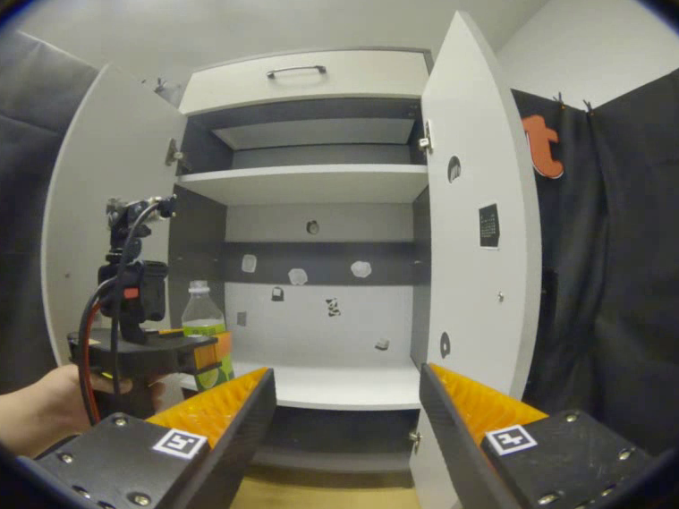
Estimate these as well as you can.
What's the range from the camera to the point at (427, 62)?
44.6 centimetres

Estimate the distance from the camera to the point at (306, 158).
73.8 centimetres

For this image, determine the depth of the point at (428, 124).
41.4 centimetres

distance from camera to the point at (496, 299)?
21.8 centimetres

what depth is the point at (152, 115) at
35.8 centimetres

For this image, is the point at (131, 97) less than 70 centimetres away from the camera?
yes

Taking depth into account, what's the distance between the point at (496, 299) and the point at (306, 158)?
66.1 centimetres

